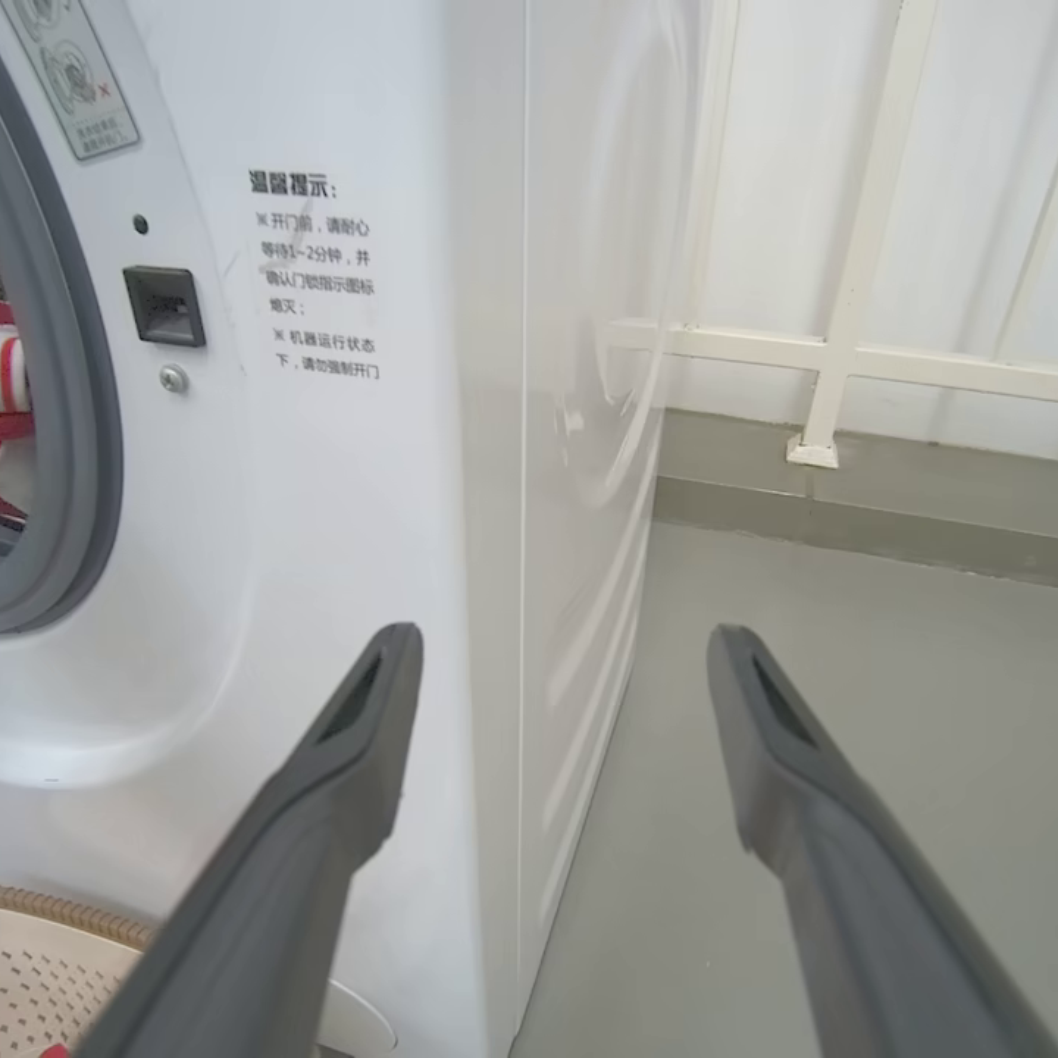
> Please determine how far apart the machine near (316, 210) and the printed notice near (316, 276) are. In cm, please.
1.5 cm
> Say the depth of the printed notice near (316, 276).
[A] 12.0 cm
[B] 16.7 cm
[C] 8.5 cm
[B]
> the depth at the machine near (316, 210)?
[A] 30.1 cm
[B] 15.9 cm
[B]
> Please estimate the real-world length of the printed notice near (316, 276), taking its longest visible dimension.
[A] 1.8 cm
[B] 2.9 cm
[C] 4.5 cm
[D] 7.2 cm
[C]
